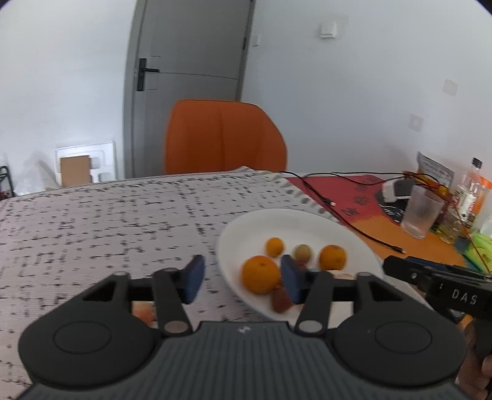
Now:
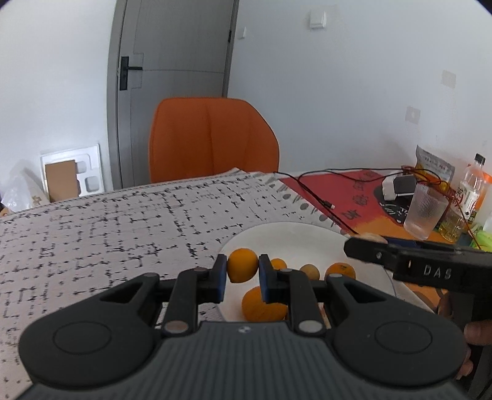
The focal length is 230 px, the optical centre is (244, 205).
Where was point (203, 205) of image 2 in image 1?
[213, 194]
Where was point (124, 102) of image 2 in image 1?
[140, 103]
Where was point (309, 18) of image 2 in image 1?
[320, 28]
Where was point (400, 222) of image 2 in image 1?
[398, 222]
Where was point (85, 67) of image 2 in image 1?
[104, 66]
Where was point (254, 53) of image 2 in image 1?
[268, 60]
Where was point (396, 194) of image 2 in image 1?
[396, 197]
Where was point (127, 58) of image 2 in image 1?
[144, 59]
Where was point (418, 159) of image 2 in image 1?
[419, 165]
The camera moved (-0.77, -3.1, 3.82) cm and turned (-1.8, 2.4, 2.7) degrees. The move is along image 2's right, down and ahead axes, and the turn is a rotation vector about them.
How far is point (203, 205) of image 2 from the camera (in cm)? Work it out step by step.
Match in image 1: (213, 194)
Lens distortion: small
Without the rotation = (213, 194) rotated by (1.8, -2.4, -2.7) degrees = (202, 188)
Parallax in y = 188 − 205 = -17 px
Pixels from centre = 188 − 205 = -17 px
Depth = (focal length × move down − pixels from centre × move ahead) ÷ parallax = (230 × (-3.1) − (-17) × 3.82) ÷ (-17) = (-713 − (-64.94)) ÷ (-17) = -648.06 ÷ (-17) = 38.1 cm
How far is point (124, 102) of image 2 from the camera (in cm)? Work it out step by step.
Match in image 1: (140, 103)
Lens distortion: too large to triangulate
Estimated depth ≈ 126.0 cm
